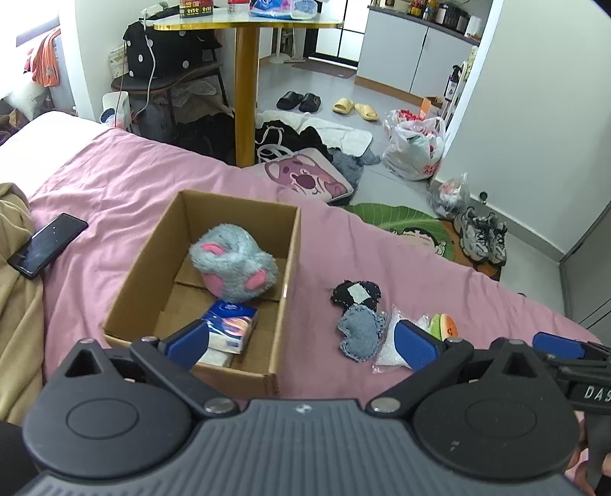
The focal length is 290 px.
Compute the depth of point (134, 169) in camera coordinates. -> about 0.455 m
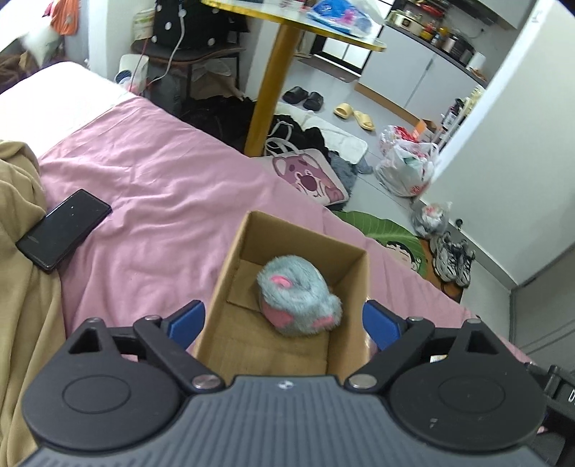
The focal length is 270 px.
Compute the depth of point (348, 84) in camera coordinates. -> about 2.152 m
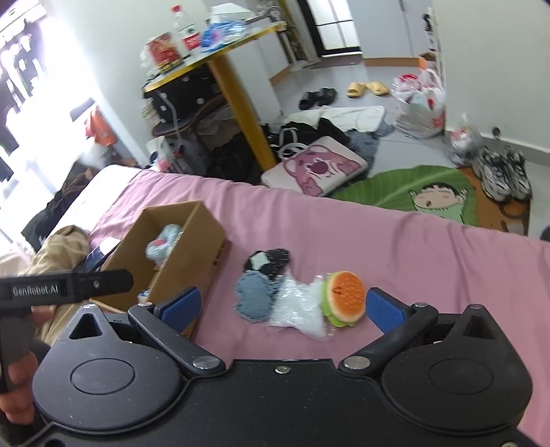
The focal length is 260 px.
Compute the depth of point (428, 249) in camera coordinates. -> about 0.271 m
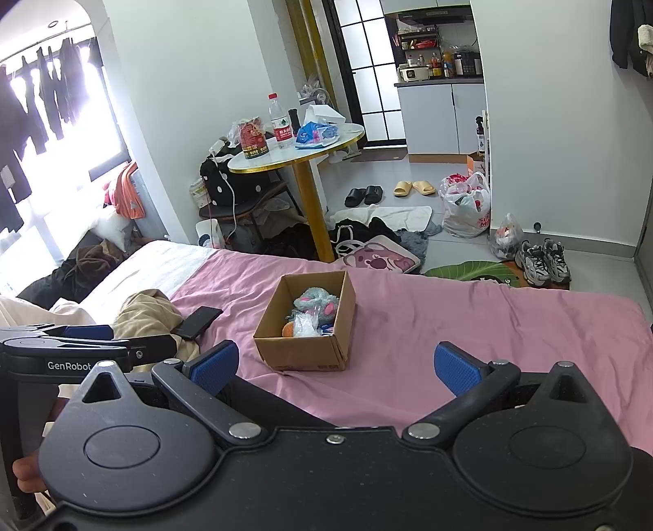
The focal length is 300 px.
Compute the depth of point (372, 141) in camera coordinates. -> about 3.177 m
